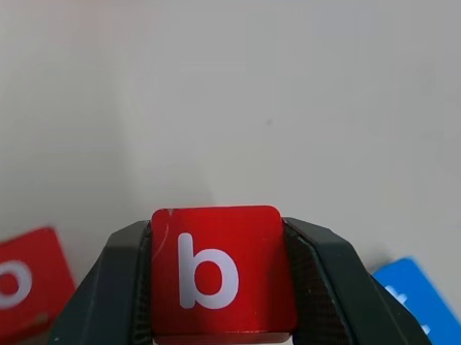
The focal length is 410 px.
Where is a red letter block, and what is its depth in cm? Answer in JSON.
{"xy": [18, 285], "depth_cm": 11.7}
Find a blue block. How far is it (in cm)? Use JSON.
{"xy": [401, 277], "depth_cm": 12.4}
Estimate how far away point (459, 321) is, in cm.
11.8
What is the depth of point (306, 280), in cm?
7.8
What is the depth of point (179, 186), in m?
0.156
